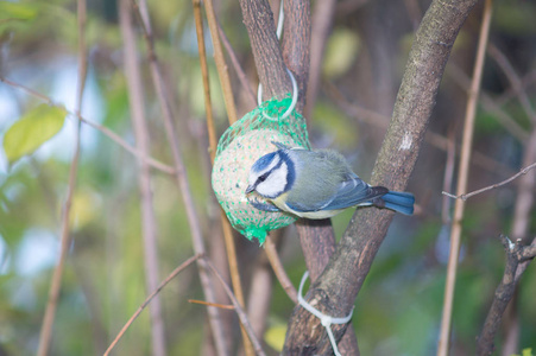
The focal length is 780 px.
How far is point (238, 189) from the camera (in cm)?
49.9
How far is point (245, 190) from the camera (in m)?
0.497
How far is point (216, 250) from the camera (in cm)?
67.4
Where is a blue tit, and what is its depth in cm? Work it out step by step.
Pixel: (316, 184)
Edge pixels: (250, 173), (414, 201)
Span in pixels = √((414 - 250)² + (201 - 173)²) = 166 px
Real span ≈ 10.8 cm
Depth = focal length · real span / span in pixels = 780 · 10.8 / 166 = 50.7 cm
